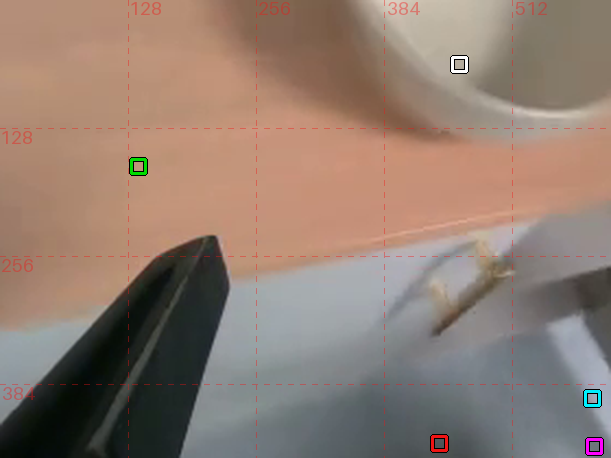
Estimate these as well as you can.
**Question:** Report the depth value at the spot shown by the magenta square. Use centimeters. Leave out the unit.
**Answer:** 106.1

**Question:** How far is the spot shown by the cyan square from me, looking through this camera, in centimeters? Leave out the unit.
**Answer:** 108.8

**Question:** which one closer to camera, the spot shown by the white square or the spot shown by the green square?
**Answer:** spot shown by the green square

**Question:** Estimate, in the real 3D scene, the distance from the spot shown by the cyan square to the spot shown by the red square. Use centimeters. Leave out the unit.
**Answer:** 28.0

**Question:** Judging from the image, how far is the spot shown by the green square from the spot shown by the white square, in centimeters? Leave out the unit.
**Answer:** 15.2

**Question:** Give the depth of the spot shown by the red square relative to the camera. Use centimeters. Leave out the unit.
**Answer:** 102.8

